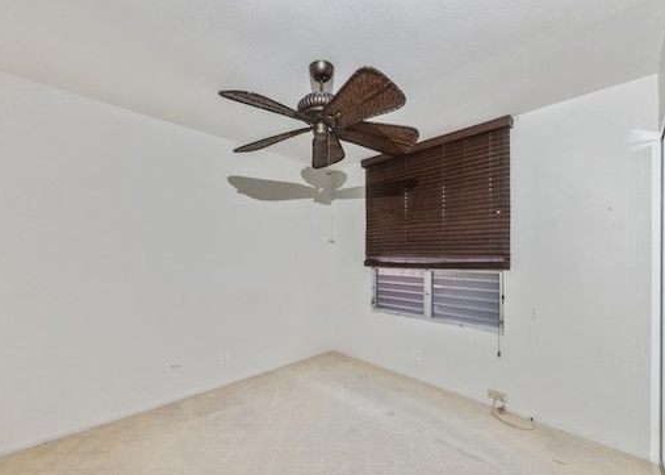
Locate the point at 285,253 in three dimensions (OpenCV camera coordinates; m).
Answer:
(-0.54, 0.20, 3.86)

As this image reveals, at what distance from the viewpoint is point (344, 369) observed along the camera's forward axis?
3.70 meters

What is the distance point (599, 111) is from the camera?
7.78 ft

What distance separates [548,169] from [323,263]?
2583 mm

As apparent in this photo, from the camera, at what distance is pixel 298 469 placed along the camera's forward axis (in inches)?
77.3

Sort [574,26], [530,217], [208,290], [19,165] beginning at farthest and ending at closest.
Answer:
[208,290]
[530,217]
[19,165]
[574,26]

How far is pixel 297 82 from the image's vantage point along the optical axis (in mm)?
2240

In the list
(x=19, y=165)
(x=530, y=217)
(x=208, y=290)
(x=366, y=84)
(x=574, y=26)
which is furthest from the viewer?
(x=208, y=290)

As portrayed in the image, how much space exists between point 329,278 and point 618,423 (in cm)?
299

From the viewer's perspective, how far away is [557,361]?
245 cm

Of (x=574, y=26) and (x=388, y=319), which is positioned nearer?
(x=574, y=26)

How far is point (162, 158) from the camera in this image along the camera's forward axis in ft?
9.56

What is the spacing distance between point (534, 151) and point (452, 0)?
1568mm

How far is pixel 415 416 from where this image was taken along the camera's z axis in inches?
103

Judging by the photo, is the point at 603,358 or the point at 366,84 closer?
the point at 366,84

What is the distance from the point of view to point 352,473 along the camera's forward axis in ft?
6.32

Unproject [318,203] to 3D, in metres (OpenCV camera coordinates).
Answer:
(-0.17, -0.41, 4.24)

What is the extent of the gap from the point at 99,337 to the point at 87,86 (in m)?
1.81

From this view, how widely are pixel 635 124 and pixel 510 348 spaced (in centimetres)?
177

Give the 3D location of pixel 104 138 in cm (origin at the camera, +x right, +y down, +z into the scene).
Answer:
(-174, -74, 260)

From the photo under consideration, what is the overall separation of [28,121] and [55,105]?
0.68 feet

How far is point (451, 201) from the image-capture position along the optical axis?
10.3ft

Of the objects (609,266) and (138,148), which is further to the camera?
(138,148)
